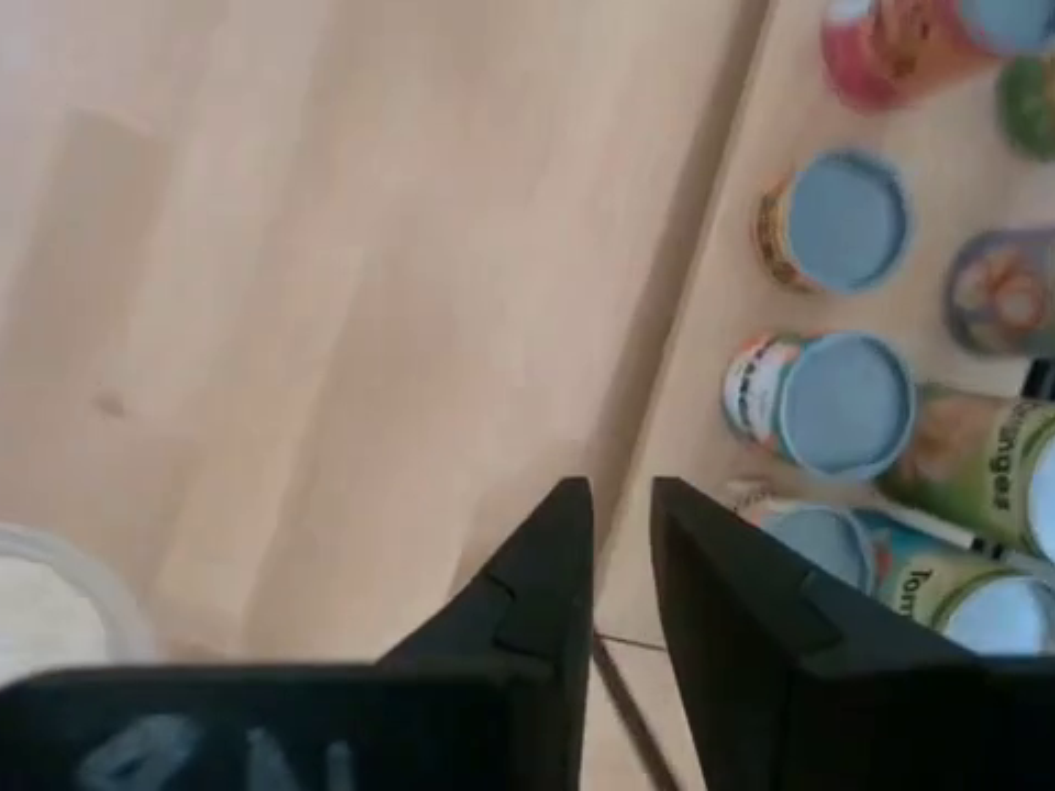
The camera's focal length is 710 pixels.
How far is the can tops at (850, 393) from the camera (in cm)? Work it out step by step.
Physical span ~ 6.3 cm
Endpoints: (830, 476), (865, 335)
Span in pixels = sqrt((865 - 830)**2 + (476 - 335)**2) = 145 px
Depth = focal length * physical span / span in pixels = 710 * 6.3 / 145 = 30.8 cm
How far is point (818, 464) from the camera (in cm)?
30.7
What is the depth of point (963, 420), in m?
0.33
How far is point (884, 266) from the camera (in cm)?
32.8
